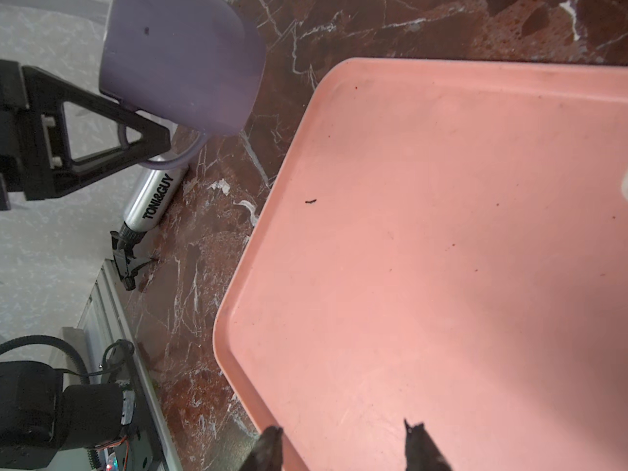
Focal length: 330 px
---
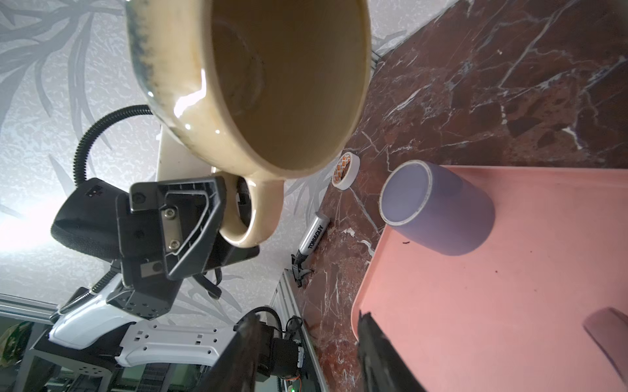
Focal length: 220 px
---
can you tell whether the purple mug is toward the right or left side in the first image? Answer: left
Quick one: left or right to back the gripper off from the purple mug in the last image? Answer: left
